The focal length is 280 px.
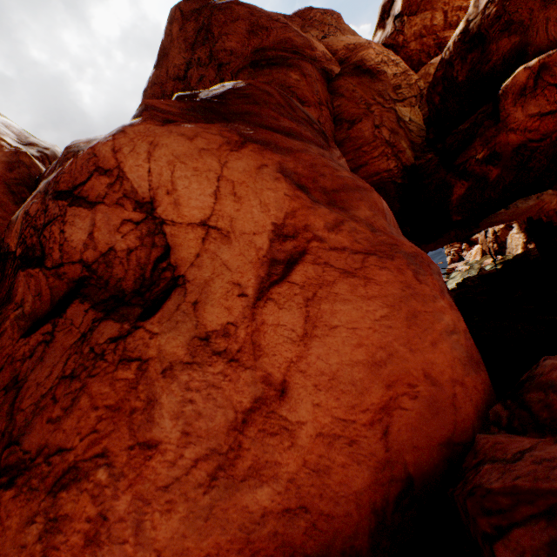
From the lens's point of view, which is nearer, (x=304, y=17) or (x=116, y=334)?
(x=116, y=334)

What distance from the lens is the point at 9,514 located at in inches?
189

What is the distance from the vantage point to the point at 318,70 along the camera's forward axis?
20.6m

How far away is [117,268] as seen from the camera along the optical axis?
7621 mm

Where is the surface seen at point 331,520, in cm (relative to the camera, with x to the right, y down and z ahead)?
(104, 477, 548)

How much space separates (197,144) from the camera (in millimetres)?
8375

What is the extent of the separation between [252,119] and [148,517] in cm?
1209

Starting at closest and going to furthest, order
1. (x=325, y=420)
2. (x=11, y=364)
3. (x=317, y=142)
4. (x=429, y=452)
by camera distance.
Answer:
1. (x=325, y=420)
2. (x=429, y=452)
3. (x=11, y=364)
4. (x=317, y=142)

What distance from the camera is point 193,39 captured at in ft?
81.0

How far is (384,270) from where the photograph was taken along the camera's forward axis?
781 cm

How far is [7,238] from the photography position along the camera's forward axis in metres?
9.25

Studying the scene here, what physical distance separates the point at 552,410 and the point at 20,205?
17911 mm

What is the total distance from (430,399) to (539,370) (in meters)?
3.95

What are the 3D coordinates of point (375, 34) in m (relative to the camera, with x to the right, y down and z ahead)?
(11.08, -27.87, 31.80)

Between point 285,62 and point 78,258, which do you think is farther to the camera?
point 285,62

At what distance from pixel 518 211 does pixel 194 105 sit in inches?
798

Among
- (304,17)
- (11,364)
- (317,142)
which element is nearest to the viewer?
(11,364)

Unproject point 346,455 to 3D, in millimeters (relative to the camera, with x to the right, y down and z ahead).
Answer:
(1420, 3681, 5789)

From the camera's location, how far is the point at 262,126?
10844 millimetres

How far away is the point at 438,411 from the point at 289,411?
3.80m

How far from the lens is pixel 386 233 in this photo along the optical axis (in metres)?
9.16

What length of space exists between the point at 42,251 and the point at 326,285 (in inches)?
327

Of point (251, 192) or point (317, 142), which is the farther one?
point (317, 142)
